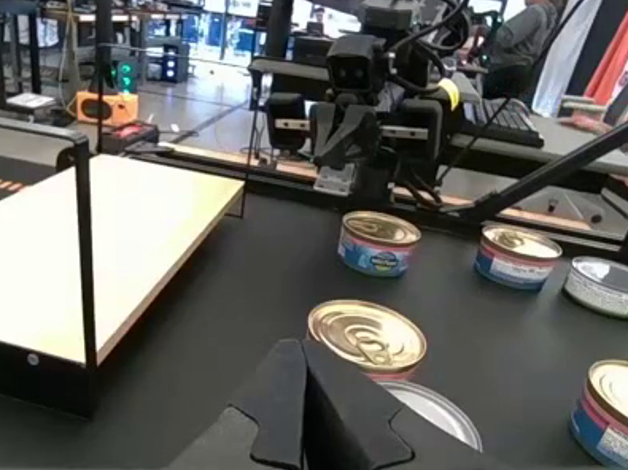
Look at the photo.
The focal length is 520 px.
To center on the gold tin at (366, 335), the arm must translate right.
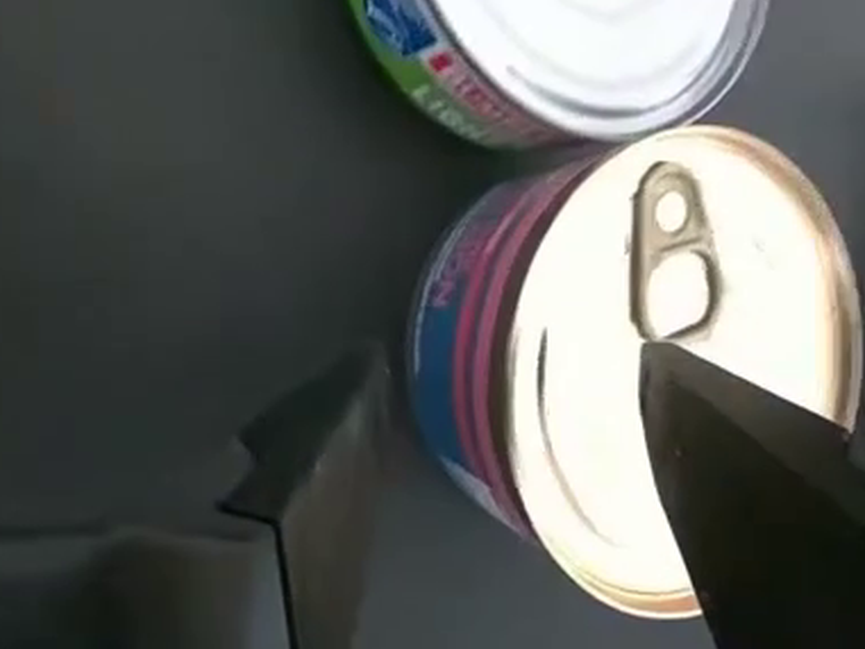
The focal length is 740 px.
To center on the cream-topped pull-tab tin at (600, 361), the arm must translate right.
